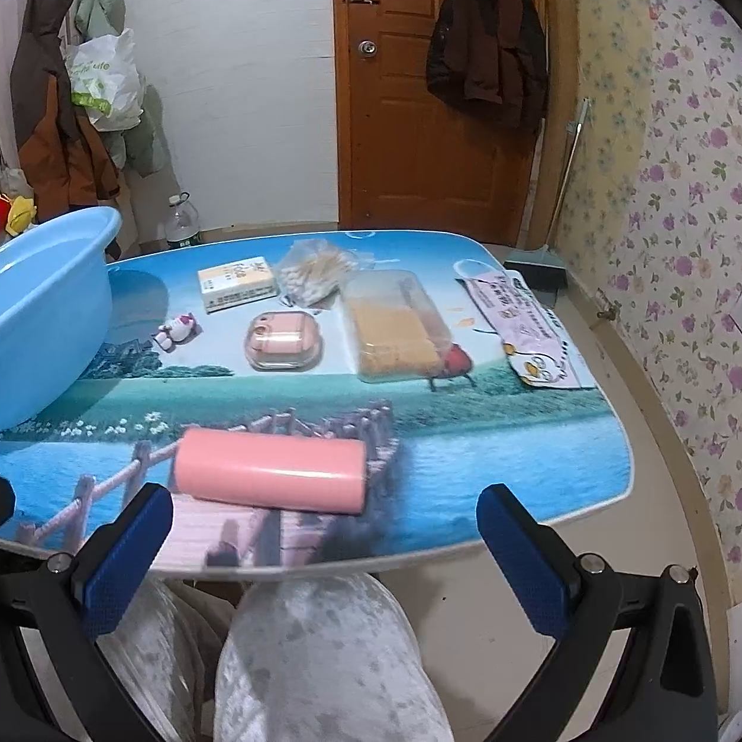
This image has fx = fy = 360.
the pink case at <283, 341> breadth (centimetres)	5.0
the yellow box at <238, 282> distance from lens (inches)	11.1
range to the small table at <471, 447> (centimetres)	19.0
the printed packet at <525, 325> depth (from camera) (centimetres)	25.1
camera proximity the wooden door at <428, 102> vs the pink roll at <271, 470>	pink roll
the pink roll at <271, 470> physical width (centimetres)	3.5
